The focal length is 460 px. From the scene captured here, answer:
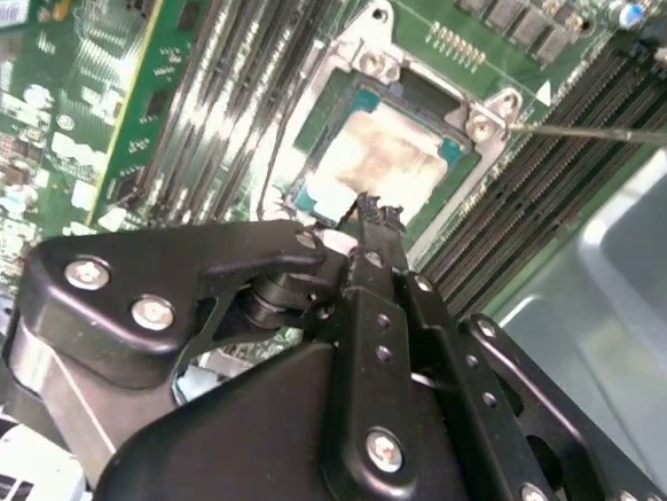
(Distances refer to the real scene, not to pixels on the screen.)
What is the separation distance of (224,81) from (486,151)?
0.327 ft

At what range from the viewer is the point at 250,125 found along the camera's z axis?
16.8 cm

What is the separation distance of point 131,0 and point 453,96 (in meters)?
0.109

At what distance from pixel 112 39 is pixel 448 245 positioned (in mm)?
148

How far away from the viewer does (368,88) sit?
15.8 centimetres

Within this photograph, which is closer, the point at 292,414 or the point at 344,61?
the point at 292,414

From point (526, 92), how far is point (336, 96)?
0.068 m

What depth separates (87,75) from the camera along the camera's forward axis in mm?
159

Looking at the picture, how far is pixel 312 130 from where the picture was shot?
0.553 ft

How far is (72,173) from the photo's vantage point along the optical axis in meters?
0.180

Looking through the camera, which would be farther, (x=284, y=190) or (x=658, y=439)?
(x=284, y=190)

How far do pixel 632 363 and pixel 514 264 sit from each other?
64 millimetres

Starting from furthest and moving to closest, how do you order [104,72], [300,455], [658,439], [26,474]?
[26,474] > [104,72] > [658,439] > [300,455]

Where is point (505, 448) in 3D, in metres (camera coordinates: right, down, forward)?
(0.028, 0.033, 0.073)

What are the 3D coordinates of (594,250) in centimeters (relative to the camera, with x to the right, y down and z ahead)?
(10.8, 0.0, 18.6)

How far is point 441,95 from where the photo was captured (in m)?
0.161

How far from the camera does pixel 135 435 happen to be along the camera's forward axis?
58 mm

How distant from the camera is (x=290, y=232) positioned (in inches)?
4.44

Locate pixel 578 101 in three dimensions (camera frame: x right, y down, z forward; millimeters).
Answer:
(88, -54, 162)

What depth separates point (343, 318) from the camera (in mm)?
93

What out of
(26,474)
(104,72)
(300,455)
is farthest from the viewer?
(26,474)

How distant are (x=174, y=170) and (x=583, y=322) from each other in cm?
16.9

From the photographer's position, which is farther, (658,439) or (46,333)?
(658,439)
